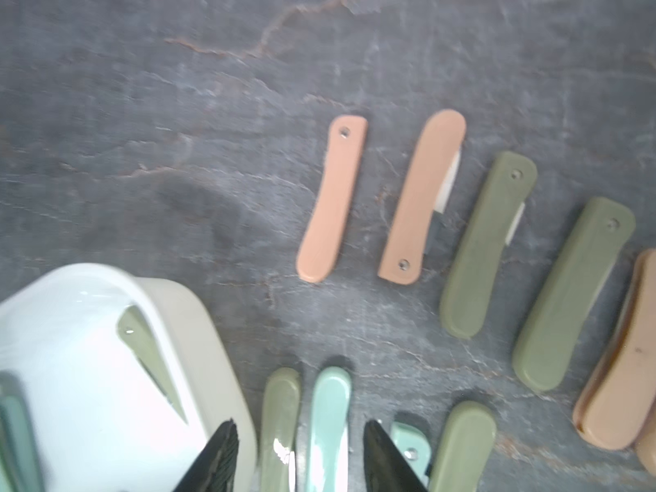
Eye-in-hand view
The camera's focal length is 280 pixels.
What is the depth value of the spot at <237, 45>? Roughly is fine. 8 inches
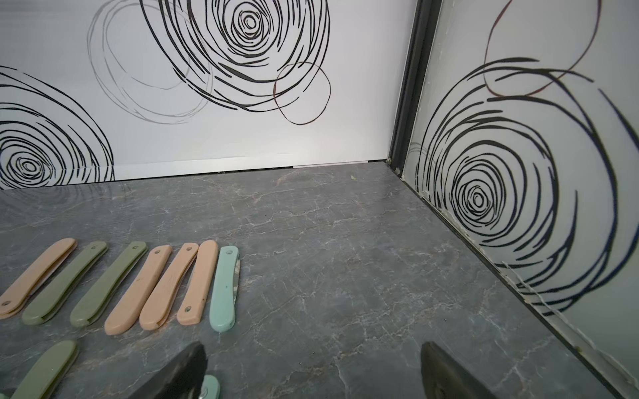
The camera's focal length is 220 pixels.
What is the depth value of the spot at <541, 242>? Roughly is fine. 10 inches
